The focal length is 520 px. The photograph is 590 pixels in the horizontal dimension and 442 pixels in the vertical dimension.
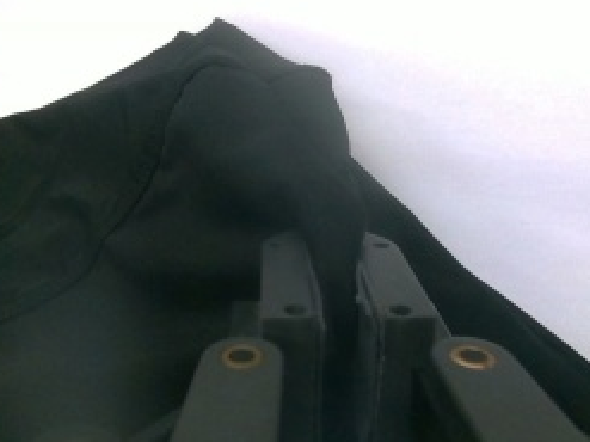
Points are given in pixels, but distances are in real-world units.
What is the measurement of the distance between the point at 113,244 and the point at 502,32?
18.8 cm

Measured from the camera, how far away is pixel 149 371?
0.500 ft

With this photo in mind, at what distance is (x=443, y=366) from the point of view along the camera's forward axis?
2.74 inches

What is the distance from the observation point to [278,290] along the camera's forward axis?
90 millimetres

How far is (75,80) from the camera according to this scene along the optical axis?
10.36 inches

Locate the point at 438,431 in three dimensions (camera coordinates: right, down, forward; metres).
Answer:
(0.019, 0.028, 0.069)

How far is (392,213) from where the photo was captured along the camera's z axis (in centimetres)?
17.6

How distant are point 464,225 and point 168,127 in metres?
0.11

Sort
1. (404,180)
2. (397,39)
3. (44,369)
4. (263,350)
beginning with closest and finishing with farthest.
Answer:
(263,350), (44,369), (404,180), (397,39)

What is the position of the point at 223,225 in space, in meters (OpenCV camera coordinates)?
(-0.024, 0.002, 0.174)

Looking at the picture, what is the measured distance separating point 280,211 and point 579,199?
0.10 metres

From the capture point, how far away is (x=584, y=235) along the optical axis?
0.565ft

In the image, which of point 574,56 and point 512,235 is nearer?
point 512,235

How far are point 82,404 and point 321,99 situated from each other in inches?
4.87

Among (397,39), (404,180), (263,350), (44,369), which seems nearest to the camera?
(263,350)

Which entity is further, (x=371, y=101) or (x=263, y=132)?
(x=371, y=101)

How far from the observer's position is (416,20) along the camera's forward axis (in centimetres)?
24.8

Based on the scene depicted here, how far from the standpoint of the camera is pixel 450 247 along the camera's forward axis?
0.582 ft

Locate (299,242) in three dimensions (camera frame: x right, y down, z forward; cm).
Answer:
(0.1, 0.5, 12.8)

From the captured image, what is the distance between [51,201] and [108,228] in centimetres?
3.4

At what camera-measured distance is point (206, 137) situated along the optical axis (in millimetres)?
183

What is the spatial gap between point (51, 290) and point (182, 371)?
6.7 cm

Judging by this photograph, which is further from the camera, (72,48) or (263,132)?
(72,48)
